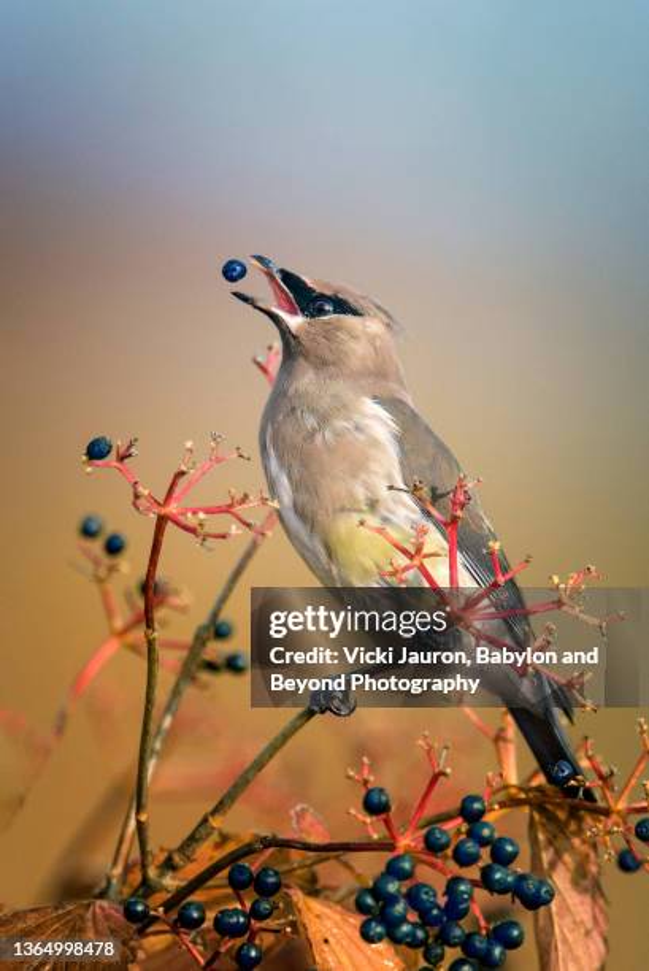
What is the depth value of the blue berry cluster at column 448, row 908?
Around 41.5 cm.
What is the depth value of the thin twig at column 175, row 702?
Around 45.3 cm.
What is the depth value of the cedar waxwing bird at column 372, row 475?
Around 54.2 cm.
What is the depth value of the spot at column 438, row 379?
Around 63.9 cm.
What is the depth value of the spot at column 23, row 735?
Around 46.5 cm.
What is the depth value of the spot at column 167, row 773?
Around 48.4 cm.
